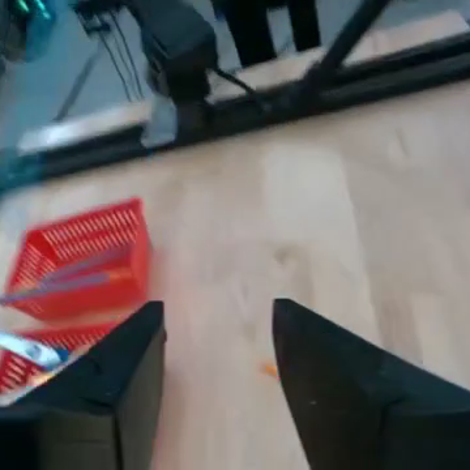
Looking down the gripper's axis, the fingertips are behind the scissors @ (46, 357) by 21.9 cm.
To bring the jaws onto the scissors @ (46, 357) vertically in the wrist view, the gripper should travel 17.1 cm down.
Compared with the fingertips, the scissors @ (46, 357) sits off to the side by 12.6 cm to the left.
